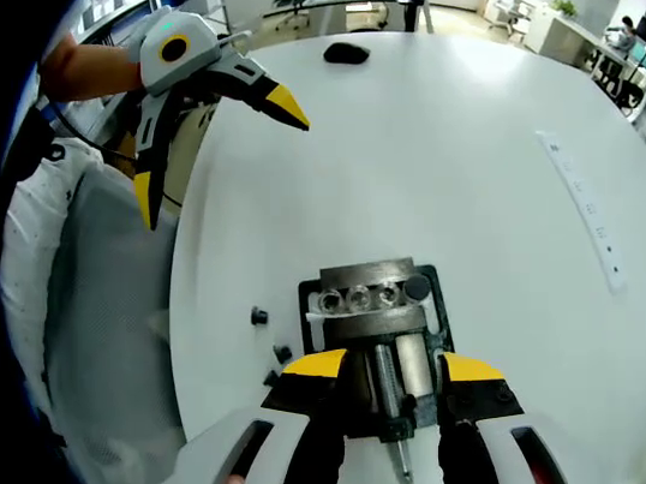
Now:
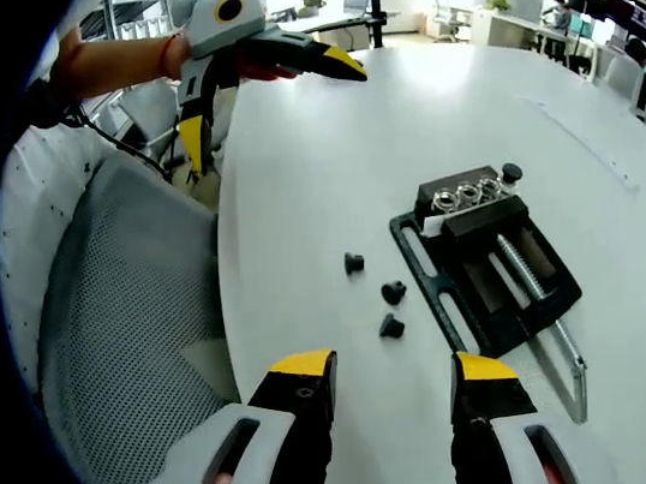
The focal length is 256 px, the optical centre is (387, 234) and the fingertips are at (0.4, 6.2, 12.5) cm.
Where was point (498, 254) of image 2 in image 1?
[372, 360]
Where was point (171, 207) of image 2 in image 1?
[140, 221]
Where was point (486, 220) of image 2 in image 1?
[366, 331]
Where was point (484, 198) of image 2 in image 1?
[375, 305]
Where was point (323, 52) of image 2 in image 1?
[267, 94]
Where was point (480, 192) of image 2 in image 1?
[372, 299]
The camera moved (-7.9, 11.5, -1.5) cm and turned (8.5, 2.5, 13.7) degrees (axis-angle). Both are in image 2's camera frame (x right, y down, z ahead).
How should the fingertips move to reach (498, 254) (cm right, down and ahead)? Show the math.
Same point in image 1: (372, 360)
Lens distortion: small
With the camera's turn undone = (372, 360) rotated by (-8.5, -2.5, -13.7) degrees = (397, 412)
Shift in y = 412 - 254 = 158 px
Pixels from centre = 412 - 234 = 178 px
Depth = (focal length * move down - pixels from centre * move ahead) / shift = (256 * 11.5 - 178 * (-1.5)) / 158 = (2944 - (-267)) / 158 = 3211 / 158 = 20.3 cm
Right of the camera ~ 9.4 cm
Down from the camera ~ 1.7 cm
Offset = (right, down, depth) - fingertips = (9.4, 1.7, 20.3) - (0.4, 6.2, 12.5) = (9.0, -4.5, 7.8) cm
Between the fingers? no
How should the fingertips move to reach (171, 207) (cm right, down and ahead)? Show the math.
Same point in image 1: (140, 221)
Lens distortion: too large to triangulate
Estimated depth ~ 20.0 cm
Right of the camera ~ -23.3 cm
Down from the camera ~ -3.0 cm
Offset = (right, down, depth) - fingertips = (-23.3, -3.0, 20.0) - (0.4, 6.2, 12.5) = (-23.7, -9.2, 7.5) cm
Between the fingers? no
